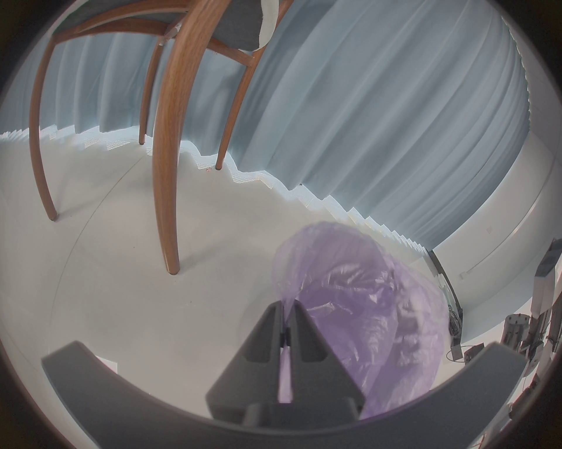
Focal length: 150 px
The depth gap between point <146, 187> and the farther point <303, 184> is 39.4 cm.
The straight-line distance between point <344, 121> and point <323, 195> is 34.3 cm.
Checking point <246, 138> against point <197, 337>, the one with less depth is point <197, 337>.
The photo places point <344, 121> at a depth of 51.7 cm.
The distance from the camera to point <323, 195> is 70.3 cm.
The photo places point <405, 201> at a depth of 85.5 cm.
The vector from point <197, 337> to point <246, 138> has a length of 58.5 cm.
